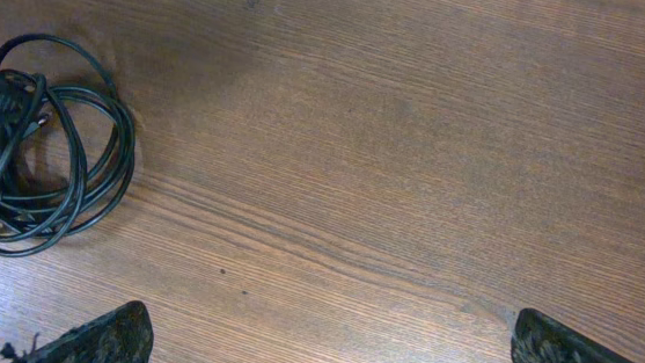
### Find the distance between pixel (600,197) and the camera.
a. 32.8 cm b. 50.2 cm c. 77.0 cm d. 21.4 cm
a

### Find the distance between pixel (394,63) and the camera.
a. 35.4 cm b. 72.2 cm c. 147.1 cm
a

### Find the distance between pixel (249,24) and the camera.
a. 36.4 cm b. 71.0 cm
a

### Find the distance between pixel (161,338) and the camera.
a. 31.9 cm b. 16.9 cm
a

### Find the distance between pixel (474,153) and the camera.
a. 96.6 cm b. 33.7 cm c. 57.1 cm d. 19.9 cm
b

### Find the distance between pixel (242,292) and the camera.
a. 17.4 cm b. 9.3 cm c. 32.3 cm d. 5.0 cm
c

